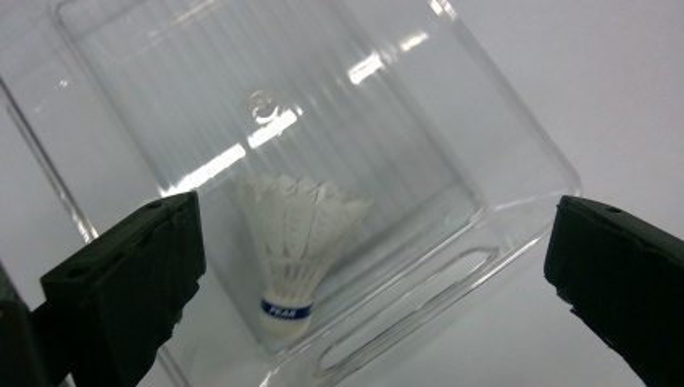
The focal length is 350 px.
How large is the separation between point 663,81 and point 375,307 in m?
0.224

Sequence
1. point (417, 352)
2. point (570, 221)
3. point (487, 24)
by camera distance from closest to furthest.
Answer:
point (570, 221)
point (417, 352)
point (487, 24)

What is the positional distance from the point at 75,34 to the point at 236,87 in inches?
4.09

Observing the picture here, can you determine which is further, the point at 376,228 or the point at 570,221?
the point at 376,228

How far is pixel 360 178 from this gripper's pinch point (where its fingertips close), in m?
0.090

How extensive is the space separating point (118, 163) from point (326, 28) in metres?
0.147

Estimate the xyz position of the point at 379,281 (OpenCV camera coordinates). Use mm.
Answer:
(21, 49, 196)

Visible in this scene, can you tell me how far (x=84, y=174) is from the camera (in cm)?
20.1

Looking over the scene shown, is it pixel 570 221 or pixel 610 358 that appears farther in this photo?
pixel 610 358

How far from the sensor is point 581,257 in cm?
7.6

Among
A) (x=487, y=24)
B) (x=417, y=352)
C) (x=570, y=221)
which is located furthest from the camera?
(x=487, y=24)

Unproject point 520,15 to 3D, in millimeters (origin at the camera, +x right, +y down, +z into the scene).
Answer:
(111, -111, 217)

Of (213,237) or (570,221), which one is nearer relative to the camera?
(570,221)

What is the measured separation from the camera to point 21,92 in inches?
8.10

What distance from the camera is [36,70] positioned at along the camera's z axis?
0.679 feet

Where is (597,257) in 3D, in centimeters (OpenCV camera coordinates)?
(5.3, 1.3, 7.2)

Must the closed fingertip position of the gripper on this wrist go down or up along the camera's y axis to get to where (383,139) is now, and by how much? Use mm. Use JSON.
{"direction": "up", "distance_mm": 39}

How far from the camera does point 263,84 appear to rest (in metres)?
0.208

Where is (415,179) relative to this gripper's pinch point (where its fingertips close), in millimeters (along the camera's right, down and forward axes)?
(33, -16, 89)

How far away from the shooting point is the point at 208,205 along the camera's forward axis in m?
0.200

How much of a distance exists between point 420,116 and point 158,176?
6.16 inches

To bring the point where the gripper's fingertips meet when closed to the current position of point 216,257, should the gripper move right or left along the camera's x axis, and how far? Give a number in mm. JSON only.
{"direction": "left", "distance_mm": 80}

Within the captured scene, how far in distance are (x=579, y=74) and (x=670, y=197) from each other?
90 millimetres

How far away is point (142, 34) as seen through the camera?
0.210 metres

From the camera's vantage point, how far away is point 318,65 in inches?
8.25

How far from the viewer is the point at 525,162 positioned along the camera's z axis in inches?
8.11

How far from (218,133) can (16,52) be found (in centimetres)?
13.1
